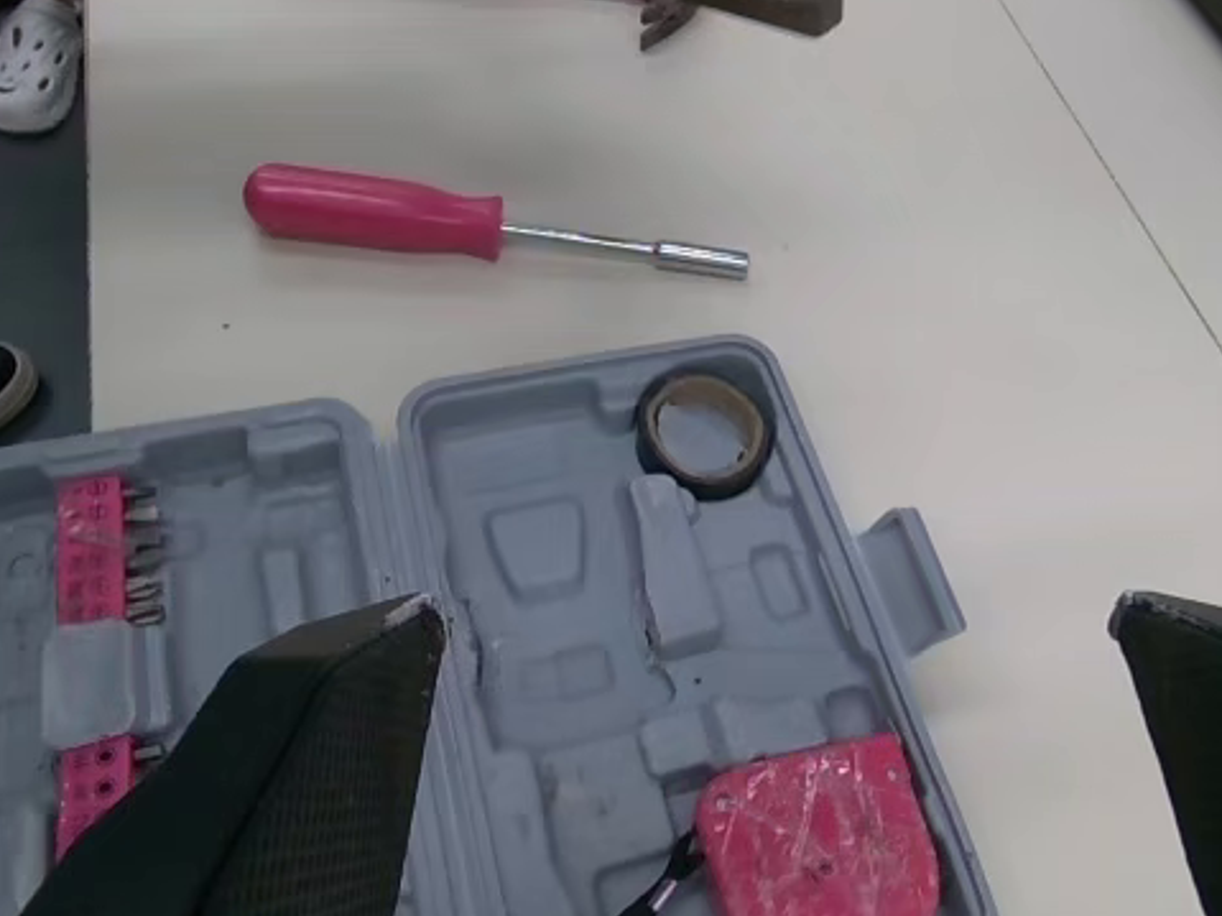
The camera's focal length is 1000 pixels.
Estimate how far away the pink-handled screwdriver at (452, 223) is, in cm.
32.7
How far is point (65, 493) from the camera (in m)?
0.27
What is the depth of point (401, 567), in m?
0.27
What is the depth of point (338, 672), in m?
0.07
